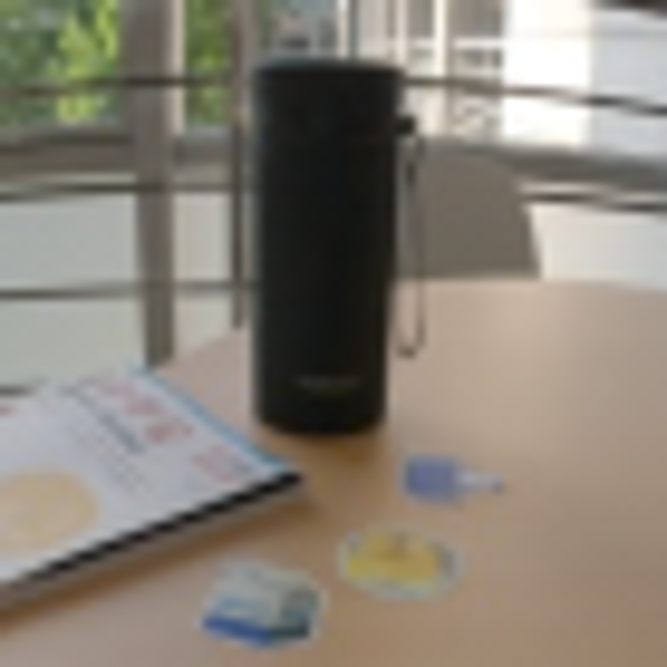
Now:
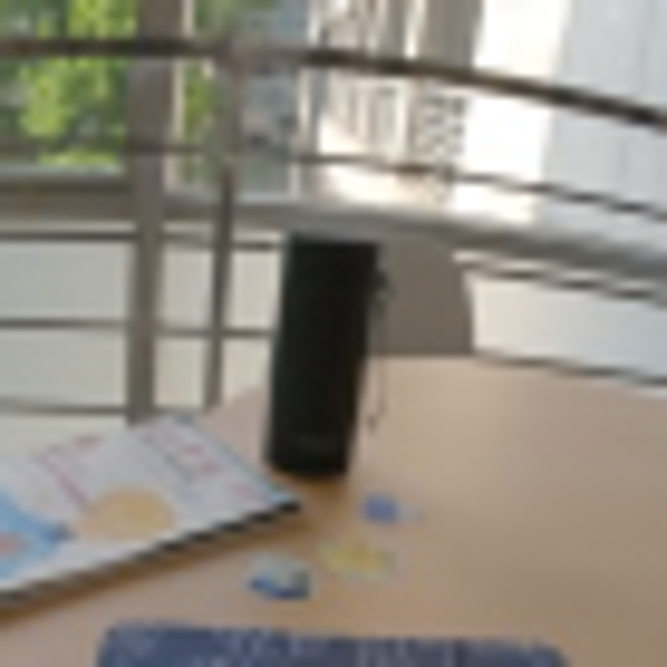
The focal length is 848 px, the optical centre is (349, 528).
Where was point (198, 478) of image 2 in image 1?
[145, 448]
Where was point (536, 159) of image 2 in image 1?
[586, 73]
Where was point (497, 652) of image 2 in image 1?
out of view
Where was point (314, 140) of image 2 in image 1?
hidden
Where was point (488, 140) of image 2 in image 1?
[533, 53]
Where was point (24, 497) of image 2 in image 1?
out of view
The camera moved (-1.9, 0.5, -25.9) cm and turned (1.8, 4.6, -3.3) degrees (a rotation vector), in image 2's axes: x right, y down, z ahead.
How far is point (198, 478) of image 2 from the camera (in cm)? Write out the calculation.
In image 1: (145, 448)
Lens distortion: small
Corrected for the turn = (145, 448) rotated by (-1.8, -4.6, 3.3) degrees = (76, 459)
Parallax in x = 76 - 198 = -122 px
Pixels from centre = 76 - 349 = -273 px
Depth = (focal length · move right - pixels from centre · move ahead) / parallax = (848 · (-1.9) - (-273) · (-25.9)) / (-122) = (-1611.2 - 7070.7) / (-122) = -8681.9 / (-122) = 71.2 cm
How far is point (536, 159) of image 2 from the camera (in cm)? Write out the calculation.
In image 1: (586, 73)
Lens distortion: too large to triangulate
Depth by eye ≈ 190.5 cm
